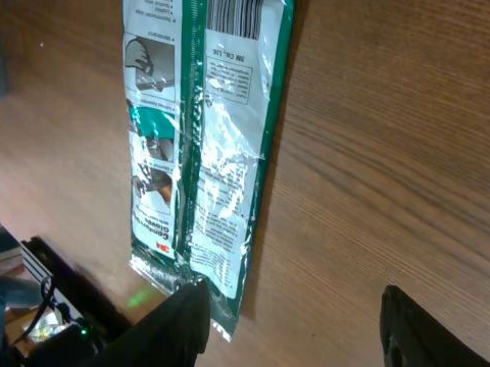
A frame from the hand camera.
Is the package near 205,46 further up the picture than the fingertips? yes
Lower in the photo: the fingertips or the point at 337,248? the fingertips
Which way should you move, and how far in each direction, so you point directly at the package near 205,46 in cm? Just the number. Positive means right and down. -5.1, -6.3
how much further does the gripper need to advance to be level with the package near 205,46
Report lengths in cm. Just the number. 15.2
